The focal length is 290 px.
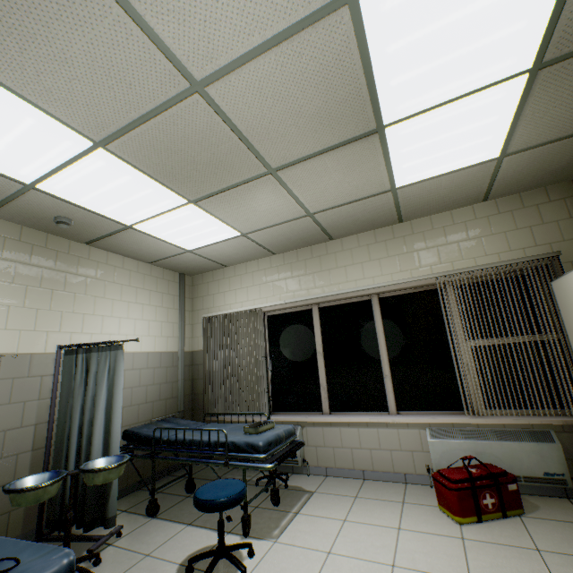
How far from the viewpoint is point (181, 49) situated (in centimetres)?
162

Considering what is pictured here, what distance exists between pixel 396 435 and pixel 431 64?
12.4 ft

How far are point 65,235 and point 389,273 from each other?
4256 millimetres

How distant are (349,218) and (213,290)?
287cm

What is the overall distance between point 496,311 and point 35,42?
14.5 ft

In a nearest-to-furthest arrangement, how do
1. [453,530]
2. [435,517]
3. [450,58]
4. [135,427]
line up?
[450,58], [453,530], [435,517], [135,427]

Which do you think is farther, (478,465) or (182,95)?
(478,465)

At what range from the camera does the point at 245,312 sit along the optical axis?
4.87 metres

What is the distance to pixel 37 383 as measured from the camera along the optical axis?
316 cm

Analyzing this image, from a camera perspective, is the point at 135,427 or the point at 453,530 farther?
the point at 135,427

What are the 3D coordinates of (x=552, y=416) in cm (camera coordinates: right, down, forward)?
(283, 139, 305)

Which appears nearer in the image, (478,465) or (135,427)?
(478,465)

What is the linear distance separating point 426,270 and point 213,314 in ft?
11.4

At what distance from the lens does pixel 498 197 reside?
11.7ft

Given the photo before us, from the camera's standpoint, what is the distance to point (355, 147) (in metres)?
2.50

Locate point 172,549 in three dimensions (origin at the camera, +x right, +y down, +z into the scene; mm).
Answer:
(-1021, 2350, 2562)

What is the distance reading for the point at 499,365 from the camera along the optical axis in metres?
3.39

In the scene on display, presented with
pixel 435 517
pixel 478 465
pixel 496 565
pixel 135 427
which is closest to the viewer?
pixel 496 565

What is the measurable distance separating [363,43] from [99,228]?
337cm

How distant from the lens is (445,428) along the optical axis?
337 centimetres

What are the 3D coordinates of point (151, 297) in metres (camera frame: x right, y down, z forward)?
(-2.22, 0.18, 4.72)

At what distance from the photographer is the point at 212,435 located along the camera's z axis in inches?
124

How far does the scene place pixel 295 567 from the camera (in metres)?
2.21
